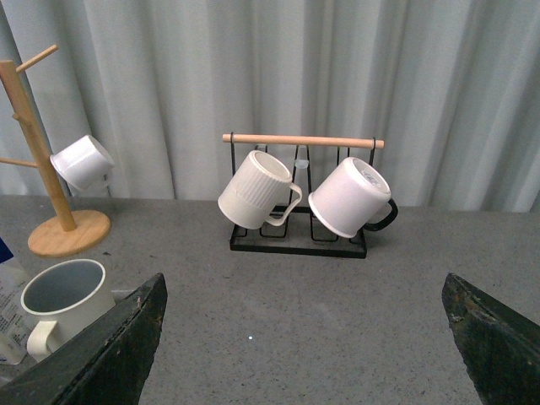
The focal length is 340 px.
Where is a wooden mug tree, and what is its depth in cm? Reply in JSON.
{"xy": [68, 234], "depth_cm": 58.5}
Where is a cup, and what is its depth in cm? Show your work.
Pixel: (248, 200)
Edge pixels: (241, 226), (283, 164)
Size in pixels = sqrt((283 - 241)**2 + (226 - 164)**2) = 75 px
Actual size ~ 11.4 cm
Depth = focal length * actual size / size in pixels = 340 * 11.4 / 75 = 51.7 cm
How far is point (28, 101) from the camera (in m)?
0.470
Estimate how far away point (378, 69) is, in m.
0.569
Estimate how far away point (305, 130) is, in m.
0.627
